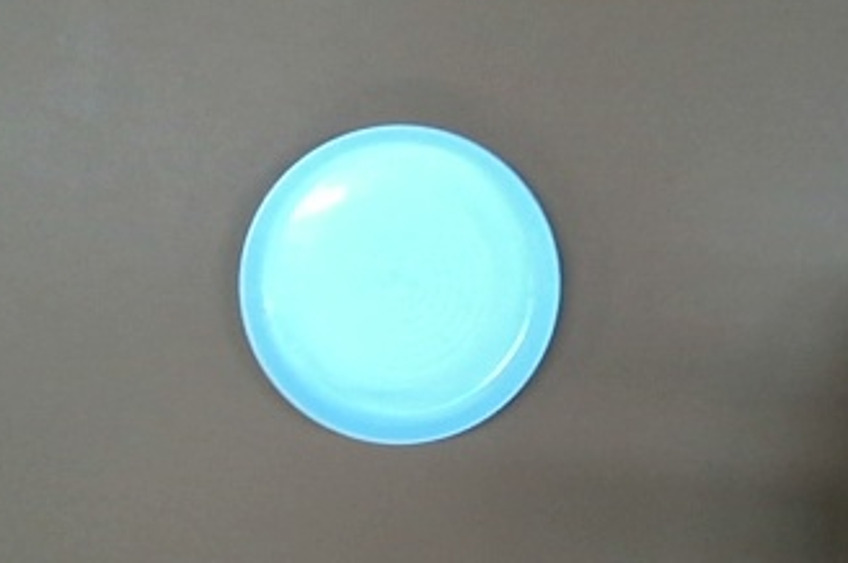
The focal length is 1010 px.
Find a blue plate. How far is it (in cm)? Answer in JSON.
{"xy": [399, 256], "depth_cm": 59.4}
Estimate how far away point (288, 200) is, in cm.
58.2
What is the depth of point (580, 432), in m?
0.607
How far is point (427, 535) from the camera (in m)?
0.610
